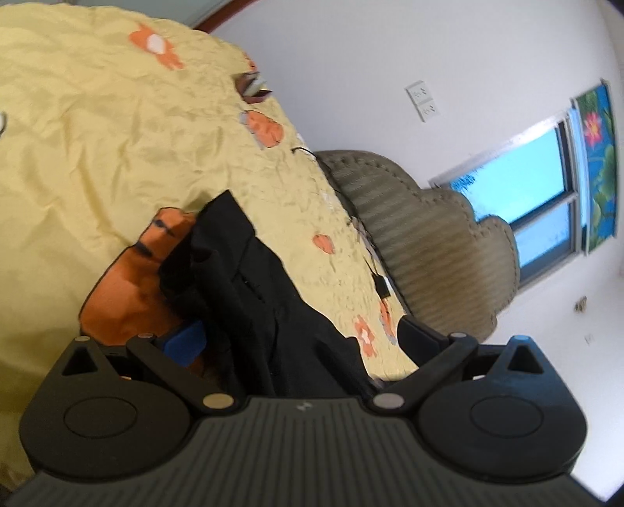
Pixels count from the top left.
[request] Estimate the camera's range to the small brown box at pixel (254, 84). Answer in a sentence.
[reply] The camera depth at the small brown box at pixel (254, 84) is 509 millimeters.
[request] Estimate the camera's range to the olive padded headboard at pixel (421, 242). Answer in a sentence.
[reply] The camera depth at the olive padded headboard at pixel (421, 242) is 1419 millimeters.
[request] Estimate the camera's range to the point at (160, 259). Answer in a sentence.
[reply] The camera depth at the point at (160, 259) is 179 millimeters.
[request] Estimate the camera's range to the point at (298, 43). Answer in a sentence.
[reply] The camera depth at the point at (298, 43) is 995 millimeters.
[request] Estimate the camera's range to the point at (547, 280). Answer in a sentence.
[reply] The camera depth at the point at (547, 280) is 1579 millimeters.
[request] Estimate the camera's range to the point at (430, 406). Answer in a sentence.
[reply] The camera depth at the point at (430, 406) is 56 millimeters.
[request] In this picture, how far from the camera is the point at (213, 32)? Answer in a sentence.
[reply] The camera sees the point at (213, 32) at a depth of 960 millimeters.
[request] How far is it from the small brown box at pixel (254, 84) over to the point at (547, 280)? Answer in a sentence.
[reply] From the small brown box at pixel (254, 84) to the point at (547, 280) it is 2249 millimeters.
